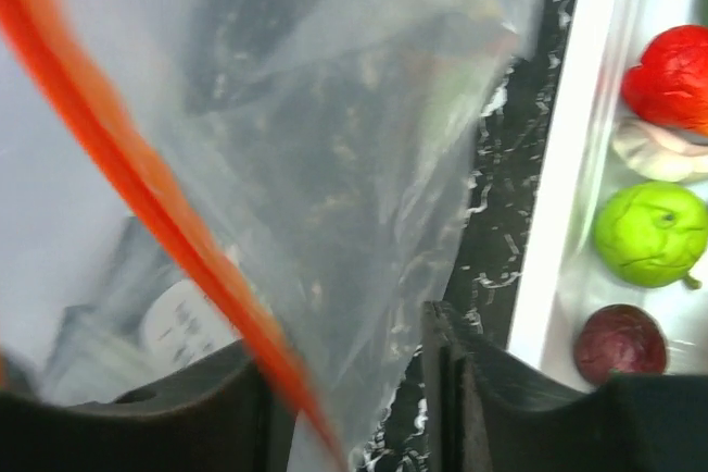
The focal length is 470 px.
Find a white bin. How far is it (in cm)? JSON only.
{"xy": [579, 121], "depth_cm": 22.2}
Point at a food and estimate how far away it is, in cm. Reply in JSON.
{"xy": [652, 231], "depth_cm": 27.4}
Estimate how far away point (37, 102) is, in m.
0.463
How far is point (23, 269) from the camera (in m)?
0.508
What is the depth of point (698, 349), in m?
0.316
